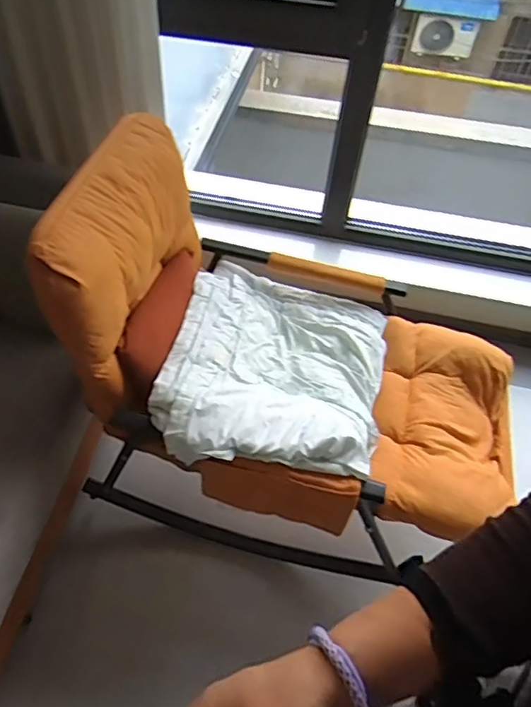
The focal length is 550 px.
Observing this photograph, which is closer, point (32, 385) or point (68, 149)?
point (32, 385)

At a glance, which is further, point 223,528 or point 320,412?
point 223,528

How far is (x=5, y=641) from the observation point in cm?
122.2

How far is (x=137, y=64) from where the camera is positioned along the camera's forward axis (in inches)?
47.90

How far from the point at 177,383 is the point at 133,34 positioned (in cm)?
80.6

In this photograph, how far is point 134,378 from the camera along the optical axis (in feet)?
3.455

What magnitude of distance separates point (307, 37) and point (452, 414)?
0.946m

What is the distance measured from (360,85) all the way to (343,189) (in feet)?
1.248

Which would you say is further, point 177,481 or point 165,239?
point 177,481

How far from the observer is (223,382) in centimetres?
111.2

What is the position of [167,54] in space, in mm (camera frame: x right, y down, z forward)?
(-486, -1481, 2528)

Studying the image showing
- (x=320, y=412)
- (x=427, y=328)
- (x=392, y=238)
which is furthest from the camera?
(x=392, y=238)

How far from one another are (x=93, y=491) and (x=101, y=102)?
971mm

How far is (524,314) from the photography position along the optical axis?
5.528 ft

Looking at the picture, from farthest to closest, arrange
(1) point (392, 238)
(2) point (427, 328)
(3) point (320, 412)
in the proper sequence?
(1) point (392, 238) > (2) point (427, 328) > (3) point (320, 412)

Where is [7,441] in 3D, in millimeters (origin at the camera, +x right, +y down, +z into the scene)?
(-537, 179, 1137)

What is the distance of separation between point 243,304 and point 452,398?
52.3cm

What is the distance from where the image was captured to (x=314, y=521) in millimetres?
1130

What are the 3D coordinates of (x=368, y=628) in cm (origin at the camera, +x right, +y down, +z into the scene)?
(6.5, 17.4, 38.2)

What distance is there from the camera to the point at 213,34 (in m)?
1.278

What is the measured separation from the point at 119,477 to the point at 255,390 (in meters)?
0.491

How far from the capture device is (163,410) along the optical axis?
1.040 metres

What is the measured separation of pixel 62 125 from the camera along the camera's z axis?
1331 mm
